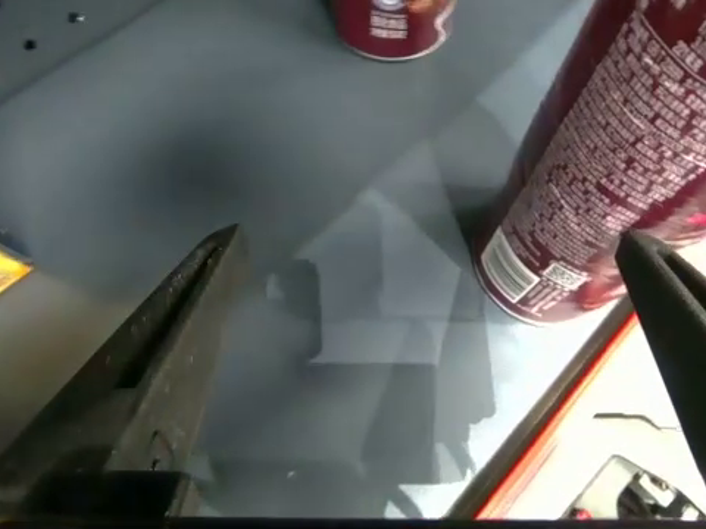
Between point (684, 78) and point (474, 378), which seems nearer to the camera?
point (684, 78)

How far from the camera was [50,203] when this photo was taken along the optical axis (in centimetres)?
22.5

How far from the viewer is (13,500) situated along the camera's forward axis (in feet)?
0.211

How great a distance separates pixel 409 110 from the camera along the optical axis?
9.66 inches

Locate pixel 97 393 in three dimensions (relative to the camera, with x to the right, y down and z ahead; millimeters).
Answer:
(-40, 20, 79)

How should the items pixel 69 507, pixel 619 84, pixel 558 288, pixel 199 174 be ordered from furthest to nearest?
pixel 199 174 → pixel 558 288 → pixel 619 84 → pixel 69 507

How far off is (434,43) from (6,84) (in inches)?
8.26

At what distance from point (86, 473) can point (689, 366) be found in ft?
0.349

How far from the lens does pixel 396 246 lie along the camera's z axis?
22.3 centimetres

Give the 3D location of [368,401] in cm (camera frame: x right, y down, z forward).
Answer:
(0.7, 5.8, 20.2)

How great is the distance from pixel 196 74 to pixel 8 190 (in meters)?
0.100

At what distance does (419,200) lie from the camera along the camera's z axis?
0.757ft

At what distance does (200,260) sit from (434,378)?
127 millimetres

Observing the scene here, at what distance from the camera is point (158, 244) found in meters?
0.218

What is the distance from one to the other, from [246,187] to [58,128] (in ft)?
0.311

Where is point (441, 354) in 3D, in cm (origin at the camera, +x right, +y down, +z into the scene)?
(4.0, 4.0, 20.9)

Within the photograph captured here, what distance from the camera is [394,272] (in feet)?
0.718

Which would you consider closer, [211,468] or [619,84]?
[619,84]

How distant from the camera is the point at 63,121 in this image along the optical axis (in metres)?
0.239

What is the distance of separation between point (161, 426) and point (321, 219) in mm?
150

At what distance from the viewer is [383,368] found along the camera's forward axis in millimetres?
206

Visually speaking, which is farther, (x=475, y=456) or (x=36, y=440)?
(x=475, y=456)

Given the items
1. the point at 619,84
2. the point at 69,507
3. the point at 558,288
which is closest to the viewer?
the point at 69,507
